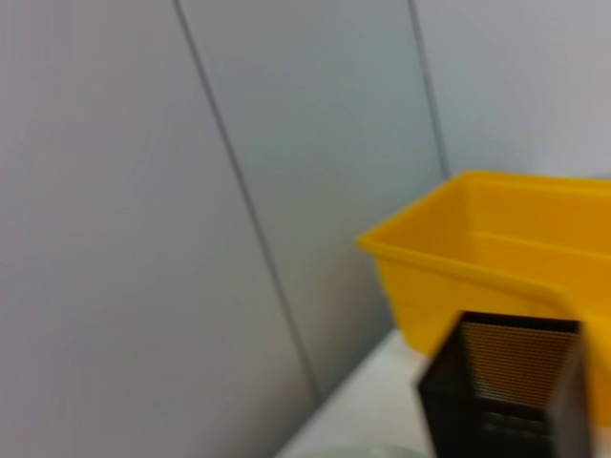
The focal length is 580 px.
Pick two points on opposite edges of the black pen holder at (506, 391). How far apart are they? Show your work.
True size ≈ 8.8 cm
Edge pixels: (418, 385), (584, 385)
Apparent size = 584 - 418 = 166 px
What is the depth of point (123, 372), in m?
0.378
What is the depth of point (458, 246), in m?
0.535
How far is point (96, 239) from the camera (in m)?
0.360
